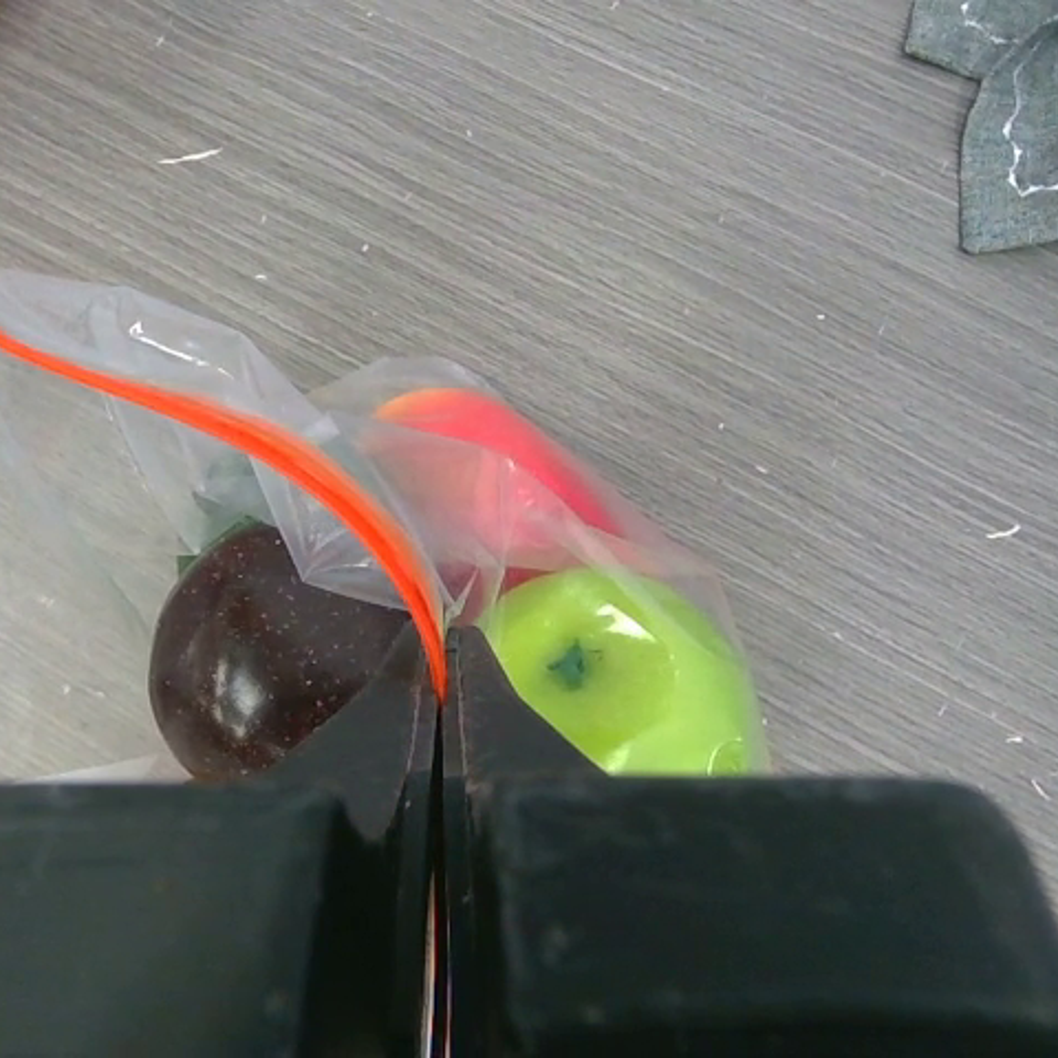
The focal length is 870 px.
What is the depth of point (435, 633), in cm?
13.2
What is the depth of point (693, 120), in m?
0.338
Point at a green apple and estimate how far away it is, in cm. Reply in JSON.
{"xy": [613, 660], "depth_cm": 20.3}
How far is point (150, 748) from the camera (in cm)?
30.7
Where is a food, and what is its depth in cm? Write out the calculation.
Location: (261, 655)
Edge pixels: (185, 767), (304, 584)
Size in pixels = sqrt((304 - 185)^2 + (767 - 584)^2) = 218 px
Physical size ≈ 4.8 cm
Distance = focal length * physical size / size in pixels = 870 * 4.8 / 218 = 19.2 cm
